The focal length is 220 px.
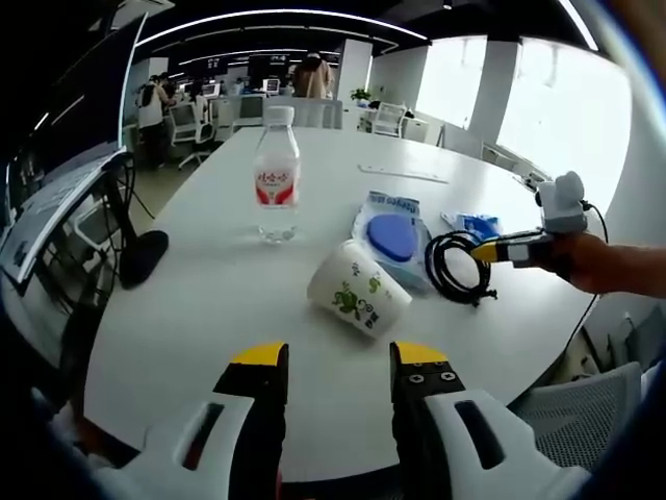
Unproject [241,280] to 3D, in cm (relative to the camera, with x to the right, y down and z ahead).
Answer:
(-11.2, 3.7, 23.3)

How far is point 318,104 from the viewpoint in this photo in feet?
3.246

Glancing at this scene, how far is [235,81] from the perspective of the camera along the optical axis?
7.550ft

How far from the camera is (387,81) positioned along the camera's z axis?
430.1cm

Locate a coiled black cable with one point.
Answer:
(455, 267)

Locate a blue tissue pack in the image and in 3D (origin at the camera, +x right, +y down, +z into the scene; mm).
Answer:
(477, 224), at (281, -49, 386)

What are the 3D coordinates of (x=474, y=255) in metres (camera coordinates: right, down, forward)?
(0.192, 0.010, 0.274)

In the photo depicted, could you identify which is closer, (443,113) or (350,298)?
(350,298)

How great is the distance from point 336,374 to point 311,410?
0.041 meters

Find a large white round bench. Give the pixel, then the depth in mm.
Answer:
(208, 313), 193 mm

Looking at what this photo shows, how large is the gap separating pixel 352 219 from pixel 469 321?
0.777 ft

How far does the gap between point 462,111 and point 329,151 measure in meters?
3.350

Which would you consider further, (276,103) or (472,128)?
(472,128)

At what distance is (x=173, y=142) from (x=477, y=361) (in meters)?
3.146

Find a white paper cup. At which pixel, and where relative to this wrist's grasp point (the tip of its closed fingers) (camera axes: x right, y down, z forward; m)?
[357, 301], offset (0.017, -0.006, 0.056)

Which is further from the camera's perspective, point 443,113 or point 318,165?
point 443,113

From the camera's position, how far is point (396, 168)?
0.614 meters

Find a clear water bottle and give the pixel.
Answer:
(277, 175)

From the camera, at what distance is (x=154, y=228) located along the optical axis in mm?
272

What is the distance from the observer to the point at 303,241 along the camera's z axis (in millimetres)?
301

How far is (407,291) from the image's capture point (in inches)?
10.07

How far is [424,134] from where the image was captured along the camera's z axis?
301.4 cm
